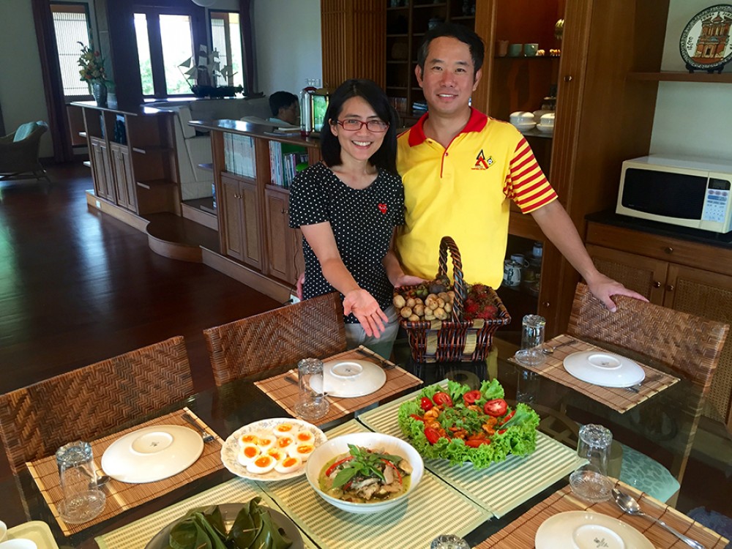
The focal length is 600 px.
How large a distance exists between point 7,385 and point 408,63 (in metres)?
5.00

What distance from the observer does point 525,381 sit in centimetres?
155

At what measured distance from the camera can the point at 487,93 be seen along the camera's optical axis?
3043mm

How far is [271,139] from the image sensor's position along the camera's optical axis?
3865 millimetres

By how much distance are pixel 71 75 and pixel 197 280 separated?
6.88m

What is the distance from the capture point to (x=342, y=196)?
1.82 m

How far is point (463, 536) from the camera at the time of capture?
40.3 inches

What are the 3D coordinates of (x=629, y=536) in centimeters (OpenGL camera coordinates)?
(43, -43, -99)

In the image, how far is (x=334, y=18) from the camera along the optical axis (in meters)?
6.11

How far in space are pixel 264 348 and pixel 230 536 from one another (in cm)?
82

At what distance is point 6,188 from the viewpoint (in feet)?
26.0

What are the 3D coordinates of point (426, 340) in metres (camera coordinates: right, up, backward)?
(0.16, -0.17, -1.57)

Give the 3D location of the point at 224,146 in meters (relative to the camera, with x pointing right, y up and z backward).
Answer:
(-1.09, 0.98, -4.62)

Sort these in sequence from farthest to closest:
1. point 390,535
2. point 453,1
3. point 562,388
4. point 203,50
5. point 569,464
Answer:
point 203,50, point 453,1, point 562,388, point 569,464, point 390,535

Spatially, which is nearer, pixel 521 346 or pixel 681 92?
pixel 521 346

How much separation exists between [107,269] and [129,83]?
2.47 meters

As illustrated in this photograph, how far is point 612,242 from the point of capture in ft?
9.15

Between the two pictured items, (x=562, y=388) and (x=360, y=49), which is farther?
(x=360, y=49)

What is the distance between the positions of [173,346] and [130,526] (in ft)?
1.89

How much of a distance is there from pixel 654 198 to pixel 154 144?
5193 millimetres

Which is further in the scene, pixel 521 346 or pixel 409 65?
pixel 409 65

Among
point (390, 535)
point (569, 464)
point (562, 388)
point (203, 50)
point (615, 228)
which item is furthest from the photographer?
point (203, 50)

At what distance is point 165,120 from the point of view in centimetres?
619
